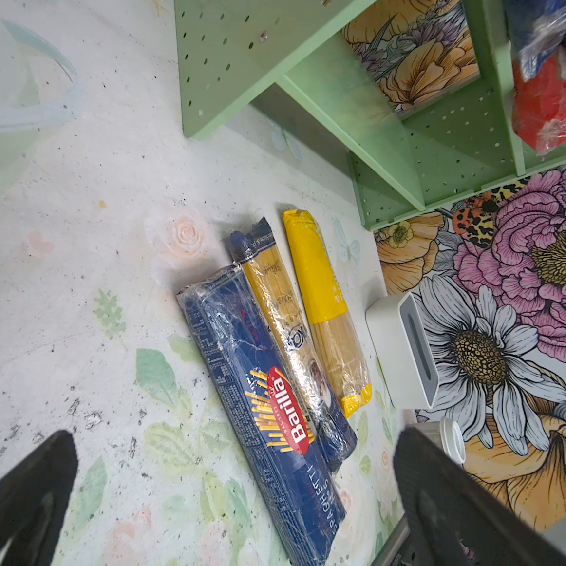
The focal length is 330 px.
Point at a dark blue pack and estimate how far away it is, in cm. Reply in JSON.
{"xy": [264, 408], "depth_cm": 29.5}
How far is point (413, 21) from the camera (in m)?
0.551
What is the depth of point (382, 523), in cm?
46.6
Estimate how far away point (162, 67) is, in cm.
36.4
